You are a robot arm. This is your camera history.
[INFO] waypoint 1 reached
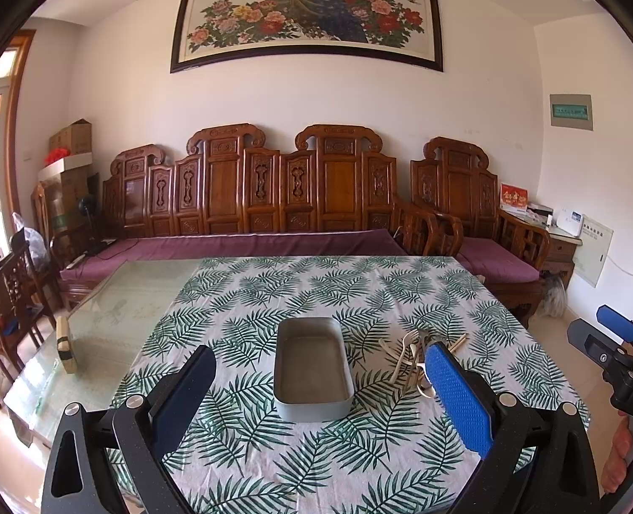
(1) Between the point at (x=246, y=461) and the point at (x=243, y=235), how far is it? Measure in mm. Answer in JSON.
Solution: {"estimate_mm": 1312}
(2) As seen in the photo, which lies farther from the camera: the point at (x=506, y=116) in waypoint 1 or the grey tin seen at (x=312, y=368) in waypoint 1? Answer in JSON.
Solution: {"estimate": "point at (x=506, y=116) in waypoint 1"}
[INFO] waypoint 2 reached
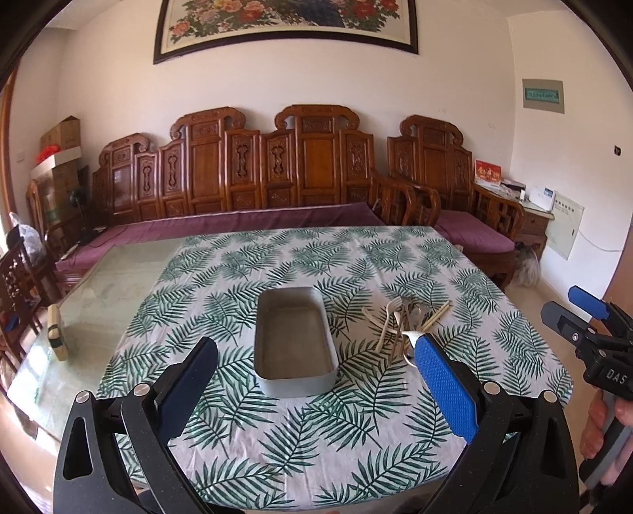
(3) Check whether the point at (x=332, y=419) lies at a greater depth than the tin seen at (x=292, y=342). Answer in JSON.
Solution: {"estimate": false}
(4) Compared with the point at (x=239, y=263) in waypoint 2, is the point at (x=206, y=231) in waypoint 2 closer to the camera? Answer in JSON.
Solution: {"estimate": false}
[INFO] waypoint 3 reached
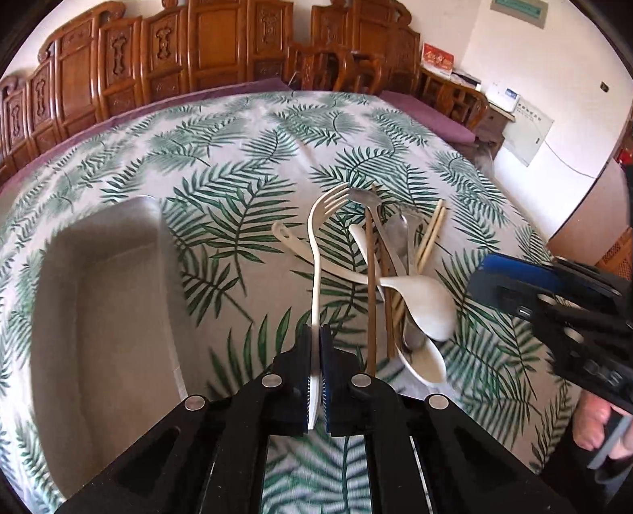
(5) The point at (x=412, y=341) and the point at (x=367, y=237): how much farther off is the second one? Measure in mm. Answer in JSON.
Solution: {"estimate_mm": 57}
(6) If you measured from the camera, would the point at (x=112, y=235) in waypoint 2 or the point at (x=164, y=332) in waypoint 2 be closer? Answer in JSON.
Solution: {"estimate": "point at (x=164, y=332) in waypoint 2"}
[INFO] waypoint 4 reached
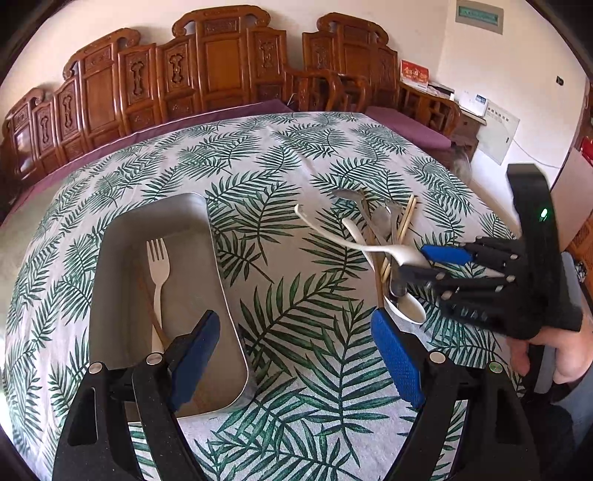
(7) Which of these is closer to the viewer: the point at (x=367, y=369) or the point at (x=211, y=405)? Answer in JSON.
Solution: {"estimate": "point at (x=211, y=405)"}
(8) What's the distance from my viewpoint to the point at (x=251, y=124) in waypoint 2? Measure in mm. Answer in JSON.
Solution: {"estimate_mm": 1298}
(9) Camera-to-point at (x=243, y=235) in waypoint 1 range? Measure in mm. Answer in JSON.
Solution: {"estimate_mm": 1473}
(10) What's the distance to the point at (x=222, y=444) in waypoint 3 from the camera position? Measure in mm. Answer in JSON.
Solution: {"estimate_mm": 47}
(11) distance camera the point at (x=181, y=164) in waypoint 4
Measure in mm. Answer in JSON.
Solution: {"estimate_mm": 366}
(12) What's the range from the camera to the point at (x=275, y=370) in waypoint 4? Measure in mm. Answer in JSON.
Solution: {"estimate_mm": 165}
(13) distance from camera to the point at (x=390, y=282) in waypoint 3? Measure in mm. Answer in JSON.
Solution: {"estimate_mm": 183}
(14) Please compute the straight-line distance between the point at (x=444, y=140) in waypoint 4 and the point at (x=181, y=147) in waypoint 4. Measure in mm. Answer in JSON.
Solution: {"estimate_mm": 1202}
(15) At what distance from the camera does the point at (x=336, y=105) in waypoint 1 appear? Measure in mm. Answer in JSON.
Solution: {"estimate_mm": 1404}
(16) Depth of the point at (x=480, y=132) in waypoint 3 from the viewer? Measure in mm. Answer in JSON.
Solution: {"estimate_mm": 1130}
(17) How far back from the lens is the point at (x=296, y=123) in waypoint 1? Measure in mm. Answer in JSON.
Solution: {"estimate_mm": 1447}
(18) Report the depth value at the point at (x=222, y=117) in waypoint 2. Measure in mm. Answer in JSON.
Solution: {"estimate_mm": 1220}
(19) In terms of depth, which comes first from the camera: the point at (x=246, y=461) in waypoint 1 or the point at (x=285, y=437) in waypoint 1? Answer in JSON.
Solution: {"estimate": "point at (x=246, y=461) in waypoint 1"}
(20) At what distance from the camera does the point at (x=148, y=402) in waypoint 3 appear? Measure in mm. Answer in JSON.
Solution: {"estimate_mm": 115}
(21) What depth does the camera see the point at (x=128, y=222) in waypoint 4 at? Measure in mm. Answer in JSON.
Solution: {"estimate_mm": 203}
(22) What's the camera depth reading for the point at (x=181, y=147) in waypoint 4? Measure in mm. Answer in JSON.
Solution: {"estimate_mm": 421}
